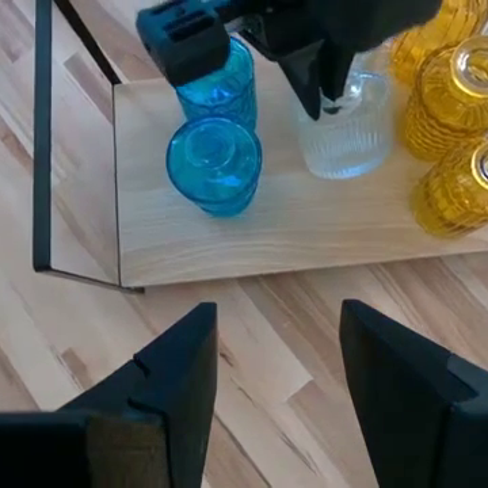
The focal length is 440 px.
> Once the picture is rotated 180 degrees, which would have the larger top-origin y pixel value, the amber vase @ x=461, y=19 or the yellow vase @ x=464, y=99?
the amber vase
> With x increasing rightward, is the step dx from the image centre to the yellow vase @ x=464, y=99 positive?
yes
